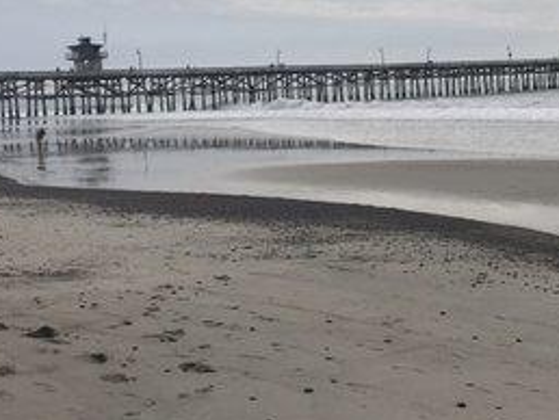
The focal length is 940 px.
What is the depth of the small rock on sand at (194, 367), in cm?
507.4
